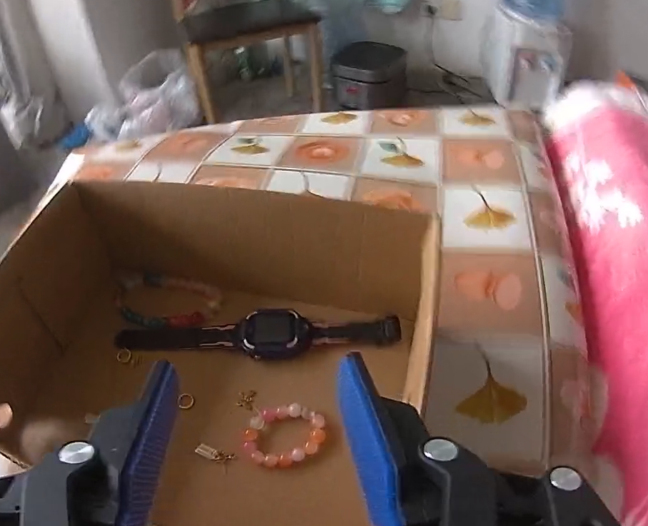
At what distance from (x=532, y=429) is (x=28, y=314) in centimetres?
38.8

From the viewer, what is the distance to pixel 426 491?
74 millimetres

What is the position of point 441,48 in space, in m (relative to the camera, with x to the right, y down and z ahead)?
(0.521, -0.884, 1.643)

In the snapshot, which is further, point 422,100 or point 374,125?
point 422,100

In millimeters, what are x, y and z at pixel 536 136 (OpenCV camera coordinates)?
(291, -166, 526)

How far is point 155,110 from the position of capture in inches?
53.27

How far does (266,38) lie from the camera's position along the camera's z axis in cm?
112.7

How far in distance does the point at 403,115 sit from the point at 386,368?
15.03 inches

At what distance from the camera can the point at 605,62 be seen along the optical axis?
1464 mm

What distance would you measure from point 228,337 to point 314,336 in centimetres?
6.8

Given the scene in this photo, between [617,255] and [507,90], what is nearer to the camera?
[617,255]

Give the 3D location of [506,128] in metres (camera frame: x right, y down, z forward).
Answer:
(0.246, -0.173, 0.527)

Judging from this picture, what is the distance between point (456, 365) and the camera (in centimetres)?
31.7

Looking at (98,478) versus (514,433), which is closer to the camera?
(98,478)

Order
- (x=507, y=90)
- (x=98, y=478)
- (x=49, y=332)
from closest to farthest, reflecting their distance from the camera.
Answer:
(x=98, y=478)
(x=49, y=332)
(x=507, y=90)

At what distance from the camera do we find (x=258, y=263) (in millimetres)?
342

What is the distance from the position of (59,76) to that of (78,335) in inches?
61.95

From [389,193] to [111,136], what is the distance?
127.2 centimetres

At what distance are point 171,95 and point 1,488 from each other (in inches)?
61.08

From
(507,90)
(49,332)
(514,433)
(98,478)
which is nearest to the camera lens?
(98,478)

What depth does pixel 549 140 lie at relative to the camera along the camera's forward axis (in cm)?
56.0

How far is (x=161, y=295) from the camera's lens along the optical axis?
0.372m

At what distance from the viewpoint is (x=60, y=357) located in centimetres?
32.5
